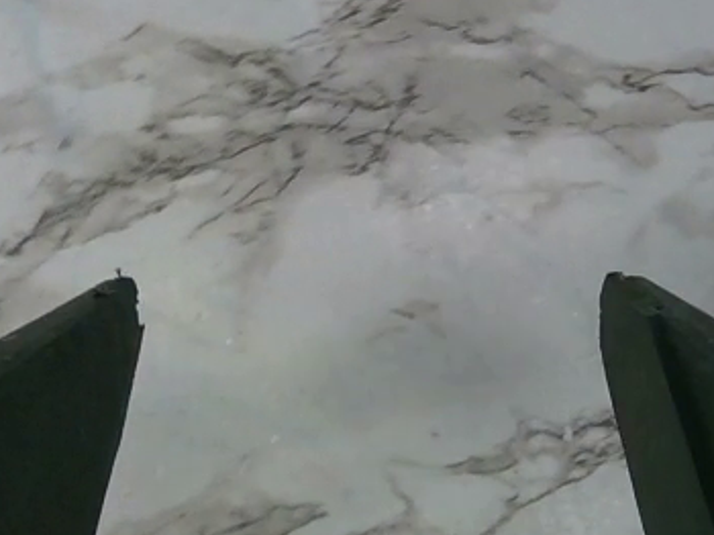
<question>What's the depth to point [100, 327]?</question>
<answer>0.135 m.</answer>
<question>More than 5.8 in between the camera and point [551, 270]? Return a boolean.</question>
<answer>True</answer>
